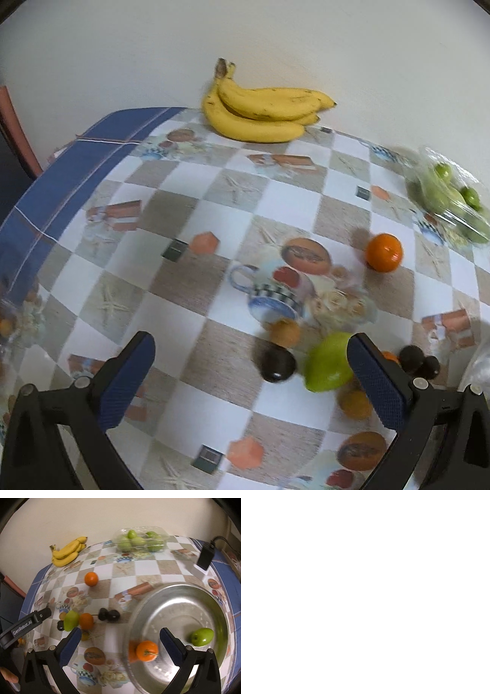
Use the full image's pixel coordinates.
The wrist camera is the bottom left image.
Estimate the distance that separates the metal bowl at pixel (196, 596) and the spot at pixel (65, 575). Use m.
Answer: 0.445 meters
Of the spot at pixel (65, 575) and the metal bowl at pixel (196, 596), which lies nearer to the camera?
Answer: The metal bowl at pixel (196, 596)
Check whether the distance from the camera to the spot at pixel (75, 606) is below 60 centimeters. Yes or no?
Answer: Yes
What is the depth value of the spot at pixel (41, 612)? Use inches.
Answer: 4.6 inches
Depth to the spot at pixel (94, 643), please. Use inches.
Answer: 7.2 inches
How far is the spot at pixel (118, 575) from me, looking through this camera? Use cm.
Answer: 24.9 centimeters
